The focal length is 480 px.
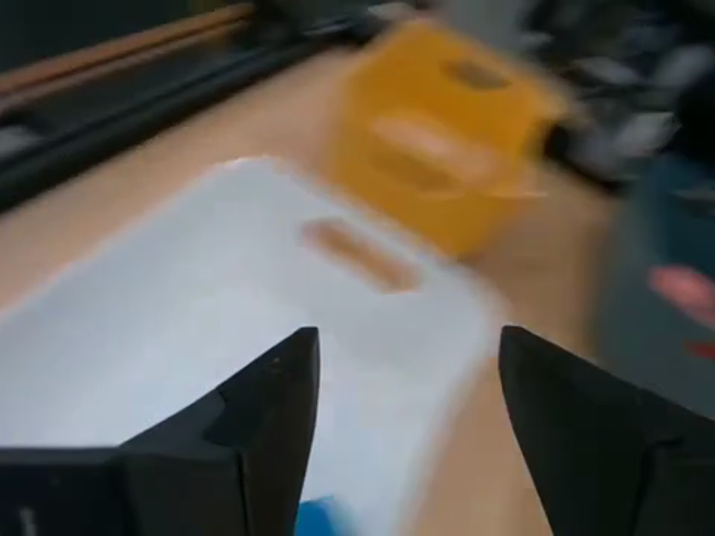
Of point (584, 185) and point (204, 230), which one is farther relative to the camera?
point (584, 185)

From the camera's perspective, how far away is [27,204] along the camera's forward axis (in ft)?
0.824

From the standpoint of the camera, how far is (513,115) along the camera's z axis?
0.427 meters

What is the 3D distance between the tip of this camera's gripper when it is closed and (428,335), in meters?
0.127

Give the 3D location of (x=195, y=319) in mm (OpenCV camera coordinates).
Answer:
(-80, 26, 240)

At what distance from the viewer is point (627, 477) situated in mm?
62

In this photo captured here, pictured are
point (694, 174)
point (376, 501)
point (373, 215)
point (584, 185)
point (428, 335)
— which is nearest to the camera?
point (376, 501)

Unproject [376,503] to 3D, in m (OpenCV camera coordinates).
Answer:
(0.008, 0.103, 0.208)

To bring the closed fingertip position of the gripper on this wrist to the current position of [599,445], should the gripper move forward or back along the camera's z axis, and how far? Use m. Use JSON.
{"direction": "back", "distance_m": 0.041}

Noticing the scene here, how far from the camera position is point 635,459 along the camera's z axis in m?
0.061

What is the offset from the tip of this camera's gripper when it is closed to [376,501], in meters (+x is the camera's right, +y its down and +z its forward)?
(-0.003, 0.082, 0.100)

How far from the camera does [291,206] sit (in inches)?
9.15

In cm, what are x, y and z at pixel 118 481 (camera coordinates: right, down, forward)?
(-1.8, 1.6, 3.5)

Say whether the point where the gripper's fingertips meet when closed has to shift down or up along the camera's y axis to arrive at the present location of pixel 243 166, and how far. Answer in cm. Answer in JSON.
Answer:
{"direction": "up", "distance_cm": 6.4}

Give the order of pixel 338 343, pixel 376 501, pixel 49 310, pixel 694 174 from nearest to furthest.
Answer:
pixel 49 310, pixel 376 501, pixel 338 343, pixel 694 174

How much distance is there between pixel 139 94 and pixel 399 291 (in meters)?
0.220

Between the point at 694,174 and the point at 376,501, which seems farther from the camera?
the point at 694,174

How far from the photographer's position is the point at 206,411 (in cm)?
6.7

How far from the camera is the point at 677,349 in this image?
11.42 inches

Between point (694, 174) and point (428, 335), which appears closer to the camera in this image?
point (428, 335)

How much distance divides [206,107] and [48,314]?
0.246 meters

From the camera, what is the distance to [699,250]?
1.400 ft

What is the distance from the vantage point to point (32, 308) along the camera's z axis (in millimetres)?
143

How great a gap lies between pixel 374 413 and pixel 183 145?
21.5 centimetres

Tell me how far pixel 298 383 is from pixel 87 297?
116 mm

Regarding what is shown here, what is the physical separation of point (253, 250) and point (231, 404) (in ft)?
0.630

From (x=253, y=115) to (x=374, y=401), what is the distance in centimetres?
24.1
